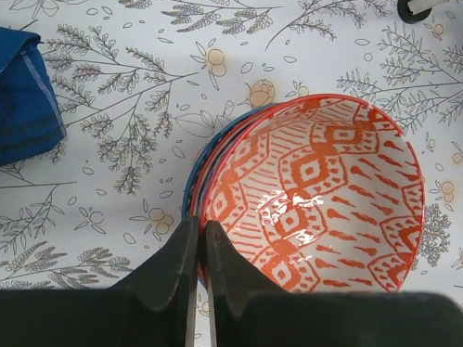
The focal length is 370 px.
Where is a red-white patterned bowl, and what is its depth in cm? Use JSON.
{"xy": [315, 199], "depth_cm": 20.1}
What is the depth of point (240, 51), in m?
0.234
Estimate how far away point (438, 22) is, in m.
0.262
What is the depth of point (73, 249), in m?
0.224
